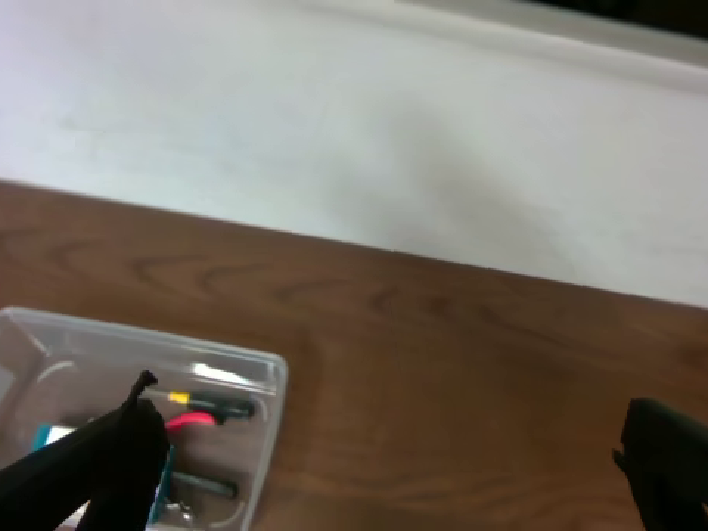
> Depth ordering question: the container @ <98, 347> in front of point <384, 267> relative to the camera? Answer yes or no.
yes
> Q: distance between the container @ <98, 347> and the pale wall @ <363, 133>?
39.8cm
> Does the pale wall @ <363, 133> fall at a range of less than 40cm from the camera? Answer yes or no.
no
